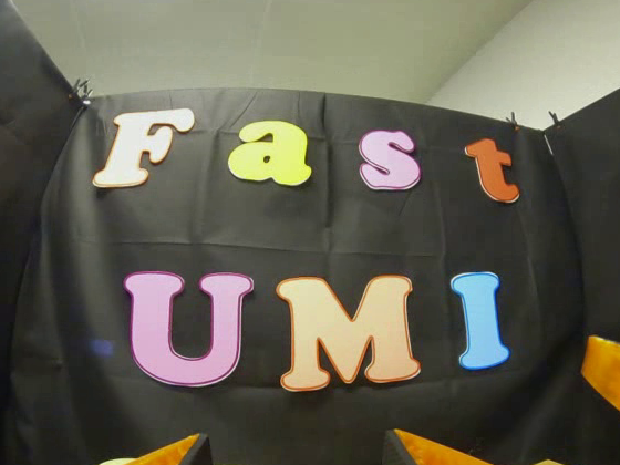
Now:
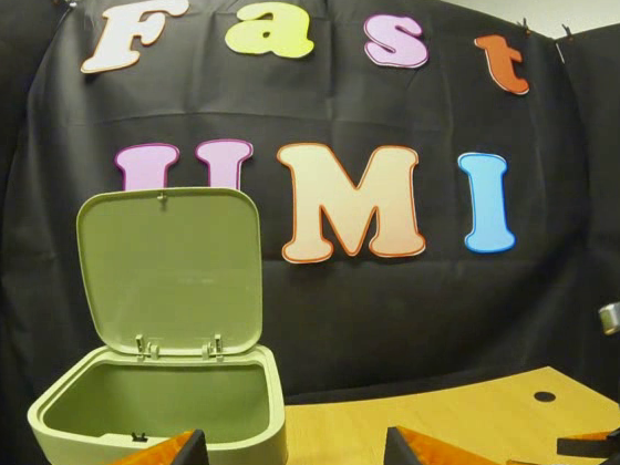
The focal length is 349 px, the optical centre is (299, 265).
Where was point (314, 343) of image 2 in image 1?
[313, 459]
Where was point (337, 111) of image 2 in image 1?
[333, 242]
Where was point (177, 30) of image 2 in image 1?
[183, 149]
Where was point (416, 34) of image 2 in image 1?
[409, 150]
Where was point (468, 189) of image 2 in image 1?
[462, 310]
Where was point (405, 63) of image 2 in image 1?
[399, 185]
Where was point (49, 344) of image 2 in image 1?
[53, 440]
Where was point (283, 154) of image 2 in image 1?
[282, 288]
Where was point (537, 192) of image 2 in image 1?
[530, 301]
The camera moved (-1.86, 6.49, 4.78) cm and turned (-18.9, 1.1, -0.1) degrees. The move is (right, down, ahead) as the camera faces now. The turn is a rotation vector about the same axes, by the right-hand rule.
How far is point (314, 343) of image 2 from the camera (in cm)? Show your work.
In image 1: (313, 459)
Lens distortion: too large to triangulate
Depth by eye ≈ 76.8 cm
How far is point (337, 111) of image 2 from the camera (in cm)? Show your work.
In image 1: (333, 242)
Lens distortion: too large to triangulate
Depth by eye ≈ 73.0 cm
